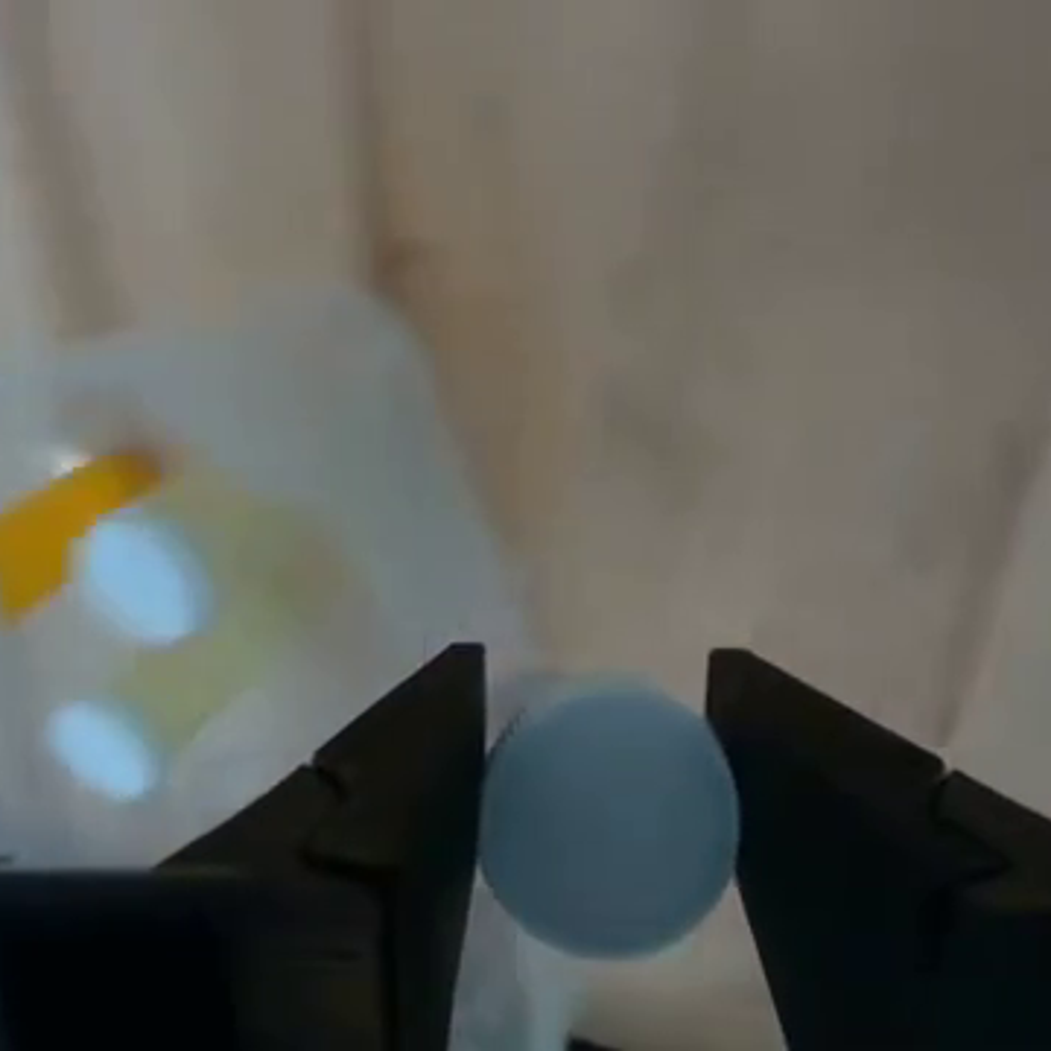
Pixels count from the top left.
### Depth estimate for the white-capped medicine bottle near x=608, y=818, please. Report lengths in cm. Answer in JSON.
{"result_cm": 9.1}

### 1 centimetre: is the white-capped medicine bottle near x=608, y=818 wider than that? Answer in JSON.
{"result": true}

